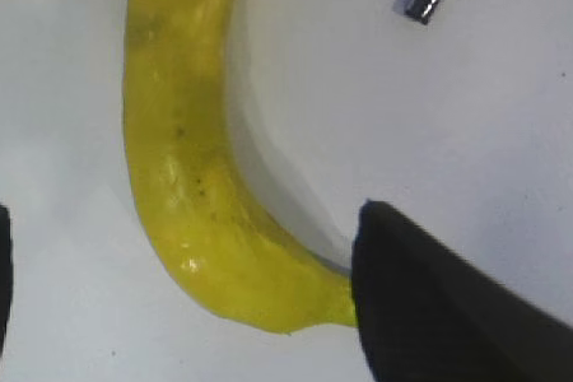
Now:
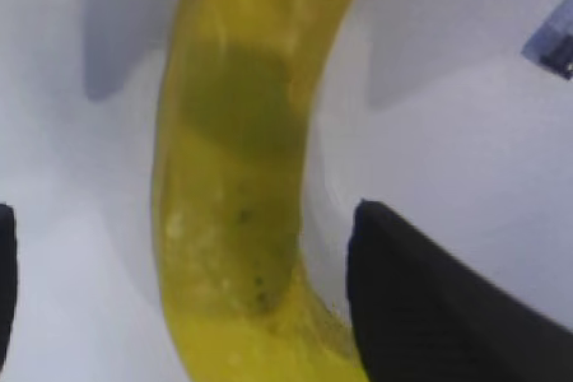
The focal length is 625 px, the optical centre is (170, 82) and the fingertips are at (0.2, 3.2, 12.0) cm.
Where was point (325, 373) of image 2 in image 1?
[262, 255]
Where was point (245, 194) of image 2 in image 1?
[179, 116]
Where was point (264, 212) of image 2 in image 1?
[194, 127]
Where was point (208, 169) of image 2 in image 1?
[152, 102]
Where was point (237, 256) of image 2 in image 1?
[179, 163]
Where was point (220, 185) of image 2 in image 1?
[162, 116]
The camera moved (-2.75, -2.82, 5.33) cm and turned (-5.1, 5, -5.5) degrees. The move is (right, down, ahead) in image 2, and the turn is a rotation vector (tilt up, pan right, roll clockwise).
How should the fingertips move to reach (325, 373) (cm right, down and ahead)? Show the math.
Match in image 1: (262, 255)
Lens distortion: small
With the camera's turn undone = (262, 255) rotated by (5.1, -5, 5.5) degrees = (192, 201)
Disparity in y = 201 − 373 = -172 px
Pixels from centre = 201 − 82 = 119 px
Depth = (focal length × move down − pixels from centre × move ahead) ÷ disparity = (625 × (-2.82) − 119 × 5.33) ÷ (-172) = (-1762.5 − 634.27) ÷ (-172) = -2396.77 ÷ (-172) = 13.9 cm
Right of the camera = (x − centre x) × depth ÷ focal length = (325 − 170) × 13.9 ÷ 625 = 3.4 cm
Down from the camera = (y − centre y) × depth ÷ focal length = (373 − 82) × 13.9 ÷ 625 = 6.5 cm
From the fingertips = (right, down, depth) − fingertips = (3.4, 6.5, 13.9) − (0.2, 3.2, 12.0) = (3.2, 3.3, 1.9) cm
Between the fingers? no
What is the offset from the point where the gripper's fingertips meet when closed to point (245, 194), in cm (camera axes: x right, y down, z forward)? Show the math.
Match in image 1: (179, 116)
Lens distortion: small
With the camera's turn undone = (179, 116) rotated by (5.1, -5, 5.5) degrees = (124, 58)
Disparity in y = 58 − 194 = -136 px
Pixels from centre = 58 − 82 = -24 px
Depth = (focal length × move down − pixels from centre × move ahead) ÷ disparity = (625 × (-2.82) − (-24) × 5.33) ÷ (-136) = (-1762.5 − (-127.92)) ÷ (-136) = -1634.58 ÷ (-136) = 12.0 cm
Right of the camera = (x − centre x) × depth ÷ focal length = (245 − 170) × 12.0 ÷ 625 = 1.4 cm
Down from the camera = (y − centre y) × depth ÷ focal length = (194 − 82) × 12.0 ÷ 625 = 2.2 cm
From the fingertips = (right, down, depth) − fingertips = (1.4, 2.2, 12.0) − (0.2, 3.2, 12.0) = (1.2, -1.0, 0.0) cm
Between the fingers? yes
